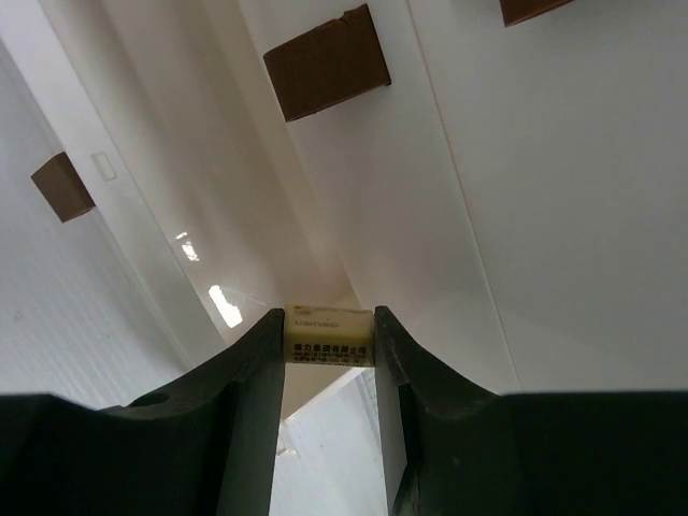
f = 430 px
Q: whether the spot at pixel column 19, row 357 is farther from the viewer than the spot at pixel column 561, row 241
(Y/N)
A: Y
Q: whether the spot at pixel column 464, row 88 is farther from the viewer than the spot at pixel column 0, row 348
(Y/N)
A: N
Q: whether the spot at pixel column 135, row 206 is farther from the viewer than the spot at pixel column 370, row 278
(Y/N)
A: N
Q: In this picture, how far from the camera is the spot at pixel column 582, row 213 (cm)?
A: 8.7 centimetres
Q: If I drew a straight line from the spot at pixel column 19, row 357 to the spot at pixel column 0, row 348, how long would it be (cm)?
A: 0.8 centimetres
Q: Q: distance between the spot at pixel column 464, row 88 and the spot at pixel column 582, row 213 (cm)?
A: 3.8 centimetres
